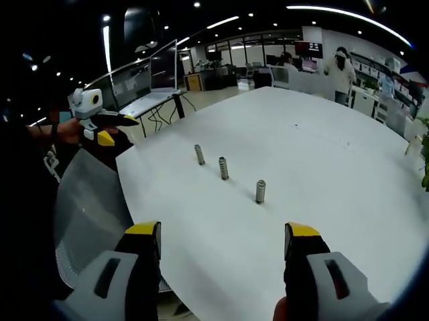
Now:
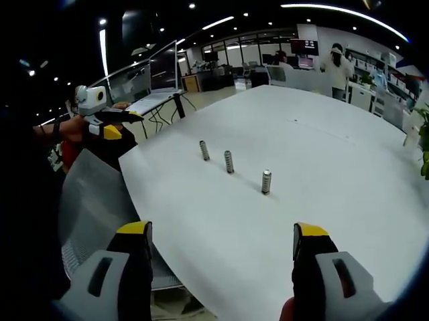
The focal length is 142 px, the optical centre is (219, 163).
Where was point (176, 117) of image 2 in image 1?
[175, 117]
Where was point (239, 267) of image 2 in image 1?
[228, 277]
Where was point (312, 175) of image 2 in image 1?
[309, 185]
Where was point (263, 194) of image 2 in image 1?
[257, 203]
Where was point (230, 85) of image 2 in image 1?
[233, 85]
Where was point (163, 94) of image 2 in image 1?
[162, 94]
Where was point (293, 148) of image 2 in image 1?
[292, 154]
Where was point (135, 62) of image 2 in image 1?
[138, 59]
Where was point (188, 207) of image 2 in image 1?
[180, 213]
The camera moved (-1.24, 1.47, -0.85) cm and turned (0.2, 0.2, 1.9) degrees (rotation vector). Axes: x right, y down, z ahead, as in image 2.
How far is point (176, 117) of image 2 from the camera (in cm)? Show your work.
Match in image 1: (175, 117)
Lens distortion: small
Without the rotation = (175, 117) rotated by (-0.2, -0.2, -1.9) degrees = (173, 119)
Disparity in x = 173 − 176 = -3 px, too small to triangulate
Estimated depth ≈ 296.1 cm
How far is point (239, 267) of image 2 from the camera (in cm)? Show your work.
Match in image 1: (228, 277)
Lens distortion: too large to triangulate
Estimated depth ≈ 17.1 cm
